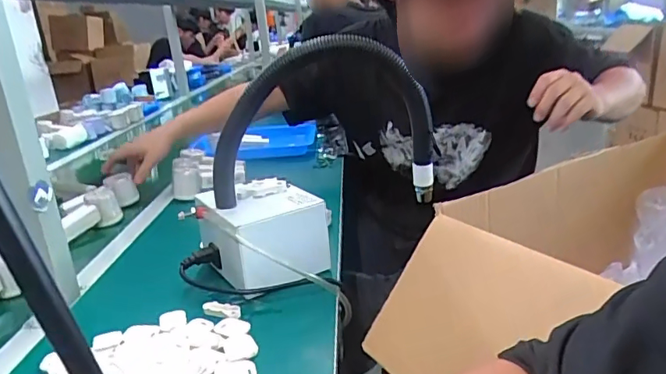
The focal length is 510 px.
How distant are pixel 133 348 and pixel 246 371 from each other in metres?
0.130

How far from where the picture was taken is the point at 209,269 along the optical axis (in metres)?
0.682

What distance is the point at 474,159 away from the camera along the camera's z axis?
36.64 inches

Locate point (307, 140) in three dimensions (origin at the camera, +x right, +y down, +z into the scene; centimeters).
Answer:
(-7.2, -13.2, 146.2)

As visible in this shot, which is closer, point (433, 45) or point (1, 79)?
point (1, 79)

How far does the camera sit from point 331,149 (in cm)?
126.0

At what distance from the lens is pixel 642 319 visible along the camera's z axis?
25.9cm

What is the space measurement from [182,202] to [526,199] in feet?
2.026

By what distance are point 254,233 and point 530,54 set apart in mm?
512

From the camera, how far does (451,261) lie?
53.8 cm

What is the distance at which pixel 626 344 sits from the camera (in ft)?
0.861

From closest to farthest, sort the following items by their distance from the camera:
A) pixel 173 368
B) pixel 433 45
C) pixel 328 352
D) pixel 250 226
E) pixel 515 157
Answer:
pixel 173 368, pixel 328 352, pixel 250 226, pixel 433 45, pixel 515 157

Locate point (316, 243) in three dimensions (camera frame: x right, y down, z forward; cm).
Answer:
(-2.2, 7.4, 67.0)

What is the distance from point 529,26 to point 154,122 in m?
1.784

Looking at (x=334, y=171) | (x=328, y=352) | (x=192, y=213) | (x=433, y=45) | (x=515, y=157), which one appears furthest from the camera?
(x=334, y=171)

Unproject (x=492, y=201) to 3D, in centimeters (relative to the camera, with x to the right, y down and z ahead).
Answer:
(20.0, 1.8, 64.6)

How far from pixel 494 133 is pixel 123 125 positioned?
4.628 feet

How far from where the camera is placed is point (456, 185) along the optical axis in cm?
97.4

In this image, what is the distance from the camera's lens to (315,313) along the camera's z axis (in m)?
0.597

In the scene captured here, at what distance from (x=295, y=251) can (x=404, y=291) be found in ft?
0.557

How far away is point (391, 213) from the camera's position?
1.100m

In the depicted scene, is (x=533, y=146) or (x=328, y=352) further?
(x=533, y=146)
